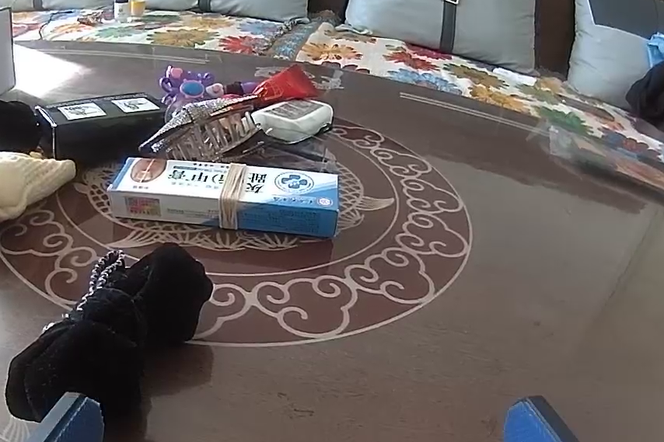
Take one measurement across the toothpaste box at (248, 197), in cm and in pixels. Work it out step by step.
True span ≈ 14.3 cm
Edges: (110, 184), (338, 206)
Span in the image = √((338 − 110)² + (206 − 184)²) = 229 px
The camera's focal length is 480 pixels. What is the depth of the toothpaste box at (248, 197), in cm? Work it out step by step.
Depth = focal length × true span / span in the image = 480 × 14.3 / 229 = 30.0 cm
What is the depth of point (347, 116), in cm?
48.2
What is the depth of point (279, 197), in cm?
28.6
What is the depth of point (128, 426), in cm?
18.0
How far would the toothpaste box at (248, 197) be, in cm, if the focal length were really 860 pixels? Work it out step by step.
Depth = focal length × true span / span in the image = 860 × 14.3 / 229 = 53.7 cm
